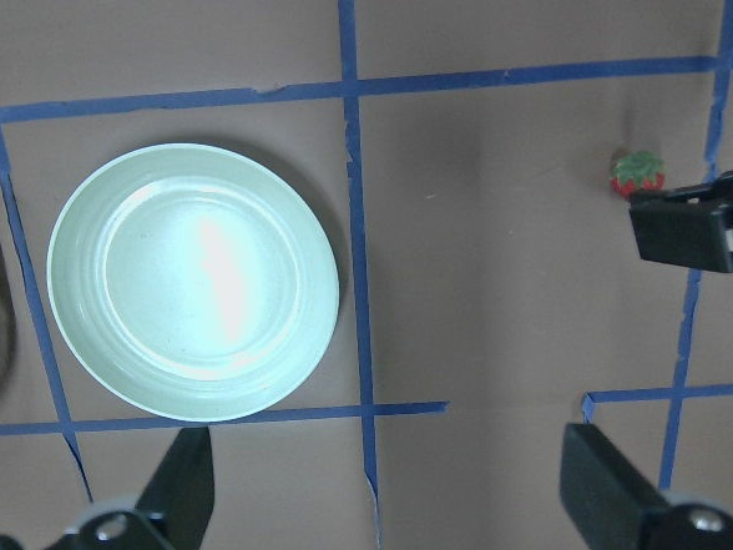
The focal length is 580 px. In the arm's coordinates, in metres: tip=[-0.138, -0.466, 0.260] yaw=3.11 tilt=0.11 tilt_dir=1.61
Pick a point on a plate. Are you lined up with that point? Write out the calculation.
Plate: at (193, 287)
Where the gripper would land: (365, 238)
Error right in the picture ≈ -0.122 m
Error up in the picture ≈ -0.031 m
Picture right, in the arm's axes = (cos(yaw), sin(yaw)) = (cos(3.11), sin(3.11)) = (-1.000, 0.032)
Picture up, in the arm's axes = (-sin(yaw), cos(yaw)) = (-0.032, -1.000)
Move = error right × picture right + error up × picture up = -0.122 × (-1.000, 0.032) + (-0.031) × (-0.032, -1.000) = (0.123, 0.027) m
New position = tip + move = (-0.138, -0.466) + (0.123, 0.027) = (-0.015, -0.439) m
Length of the move = √(0.123² + 0.027²) = 0.126 m
Lined up (within 0.02 m)? 0.126 ≥ 0.02, so no
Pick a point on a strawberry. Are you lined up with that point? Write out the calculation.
Strawberry: at (640, 168)
Where the gripper would land: (365, 238)
Error right in the picture ≈ 0.173 m
Error up in the picture ≈ 0.047 m
Picture right, in the arm's axes = (cos(yaw), sin(yaw)) = (cos(3.11), sin(3.11)) = (-1.000, 0.032)
Picture up, in the arm's axes = (-sin(yaw), cos(yaw)) = (-0.032, -1.000)
Move = error right × picture right + error up × picture up = 0.173 × (-1.000, 0.032) + 0.047 × (-0.032, -1.000) = (-0.175, -0.041) m
New position = tip + move = (-0.138, -0.466) + (-0.175, -0.041) = (-0.313, -0.507) m
Length of the move = √((-0.175)² + (-0.041)²) = 0.180 m
Lined up (within 0.02 m)? 0.180 ≥ 0.02, so no
